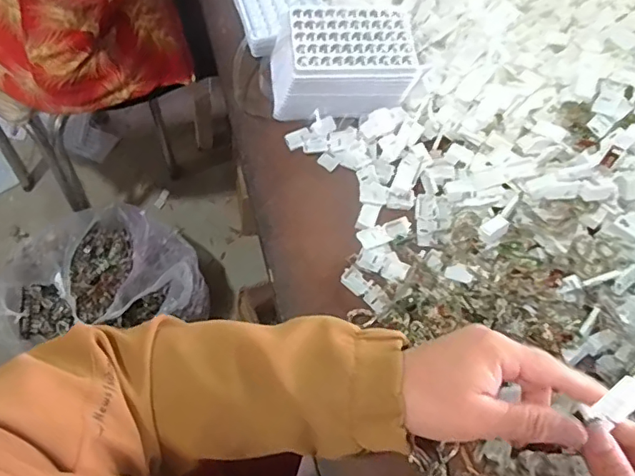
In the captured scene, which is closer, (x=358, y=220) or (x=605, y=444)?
(x=605, y=444)

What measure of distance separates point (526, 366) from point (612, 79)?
38.2 cm

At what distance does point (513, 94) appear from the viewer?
585 mm

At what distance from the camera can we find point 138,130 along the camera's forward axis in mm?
1429

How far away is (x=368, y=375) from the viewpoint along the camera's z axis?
31.9 centimetres

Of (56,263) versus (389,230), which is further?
(56,263)

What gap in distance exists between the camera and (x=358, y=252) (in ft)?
1.70

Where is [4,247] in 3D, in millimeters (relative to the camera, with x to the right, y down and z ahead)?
(-804, 22, 1254)

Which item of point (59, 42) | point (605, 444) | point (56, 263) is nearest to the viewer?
point (605, 444)

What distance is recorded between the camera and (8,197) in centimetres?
129.0

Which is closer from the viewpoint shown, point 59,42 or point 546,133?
point 546,133

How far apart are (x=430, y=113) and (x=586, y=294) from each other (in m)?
0.24

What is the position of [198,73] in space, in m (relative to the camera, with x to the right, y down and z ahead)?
(-0.197, -0.271, 0.853)

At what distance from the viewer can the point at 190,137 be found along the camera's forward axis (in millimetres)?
1431

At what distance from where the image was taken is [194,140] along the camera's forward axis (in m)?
1.44

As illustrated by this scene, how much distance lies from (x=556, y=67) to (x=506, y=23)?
77 mm

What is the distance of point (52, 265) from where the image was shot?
101.7cm

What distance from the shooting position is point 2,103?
862 mm

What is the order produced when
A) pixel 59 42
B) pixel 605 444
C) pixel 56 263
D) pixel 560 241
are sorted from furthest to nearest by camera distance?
pixel 56 263
pixel 59 42
pixel 560 241
pixel 605 444

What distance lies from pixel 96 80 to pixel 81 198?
0.36 m

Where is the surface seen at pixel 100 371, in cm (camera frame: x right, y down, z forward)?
(-14.4, 8.8, 32.8)

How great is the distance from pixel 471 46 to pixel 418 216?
0.678 feet

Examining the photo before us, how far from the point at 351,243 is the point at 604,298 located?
0.23 m
